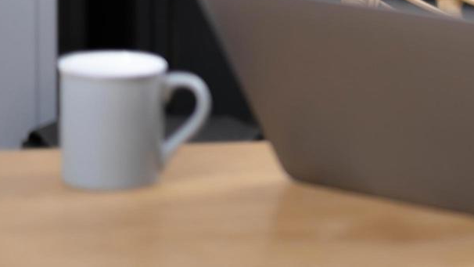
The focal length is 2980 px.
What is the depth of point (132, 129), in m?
2.602
